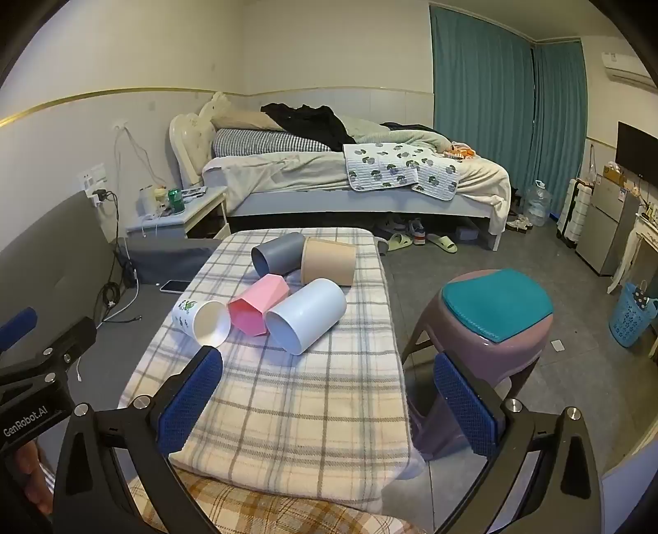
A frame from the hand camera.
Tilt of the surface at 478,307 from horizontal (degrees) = 1
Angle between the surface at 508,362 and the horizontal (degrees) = 78
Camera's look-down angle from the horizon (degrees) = 33
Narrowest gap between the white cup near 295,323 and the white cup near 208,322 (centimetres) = 7.3
